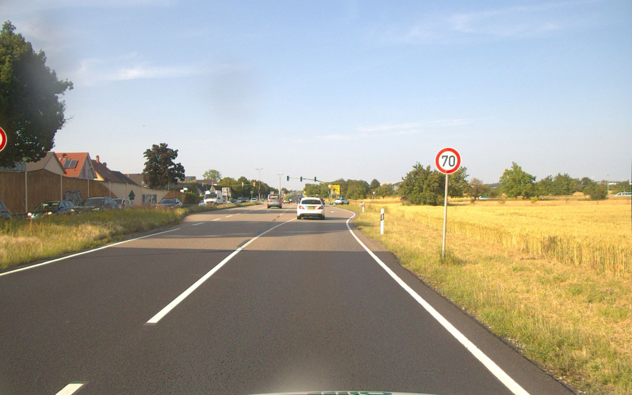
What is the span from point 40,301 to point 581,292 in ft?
26.4

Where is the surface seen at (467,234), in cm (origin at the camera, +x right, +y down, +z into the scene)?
(625, 166, 2275)

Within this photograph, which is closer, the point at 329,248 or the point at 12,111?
the point at 329,248

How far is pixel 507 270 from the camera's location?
10.9m

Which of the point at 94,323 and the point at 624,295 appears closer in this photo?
the point at 94,323

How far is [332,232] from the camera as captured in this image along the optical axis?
2295 cm

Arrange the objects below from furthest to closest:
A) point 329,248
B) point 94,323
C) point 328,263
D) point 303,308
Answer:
1. point 329,248
2. point 328,263
3. point 303,308
4. point 94,323

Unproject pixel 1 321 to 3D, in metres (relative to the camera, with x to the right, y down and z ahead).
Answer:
(-3.86, 1.46, 6.41)

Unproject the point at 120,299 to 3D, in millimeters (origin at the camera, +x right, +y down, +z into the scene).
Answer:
(-2932, 1468, 7767)

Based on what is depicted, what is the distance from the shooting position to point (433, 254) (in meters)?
14.0

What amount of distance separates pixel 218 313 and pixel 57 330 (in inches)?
75.6

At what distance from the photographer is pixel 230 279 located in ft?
32.0

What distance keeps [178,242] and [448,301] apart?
1129 cm

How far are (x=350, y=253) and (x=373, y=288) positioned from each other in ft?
18.0

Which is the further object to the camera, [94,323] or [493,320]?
[493,320]

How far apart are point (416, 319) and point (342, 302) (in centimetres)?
136

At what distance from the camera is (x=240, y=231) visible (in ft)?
75.4

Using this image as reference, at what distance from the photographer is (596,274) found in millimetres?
11421

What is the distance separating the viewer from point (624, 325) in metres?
6.38

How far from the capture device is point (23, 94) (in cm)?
3899

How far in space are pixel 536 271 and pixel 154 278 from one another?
7452 mm

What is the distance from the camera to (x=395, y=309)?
736 cm

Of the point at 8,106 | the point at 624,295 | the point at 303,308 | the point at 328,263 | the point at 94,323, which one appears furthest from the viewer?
the point at 8,106
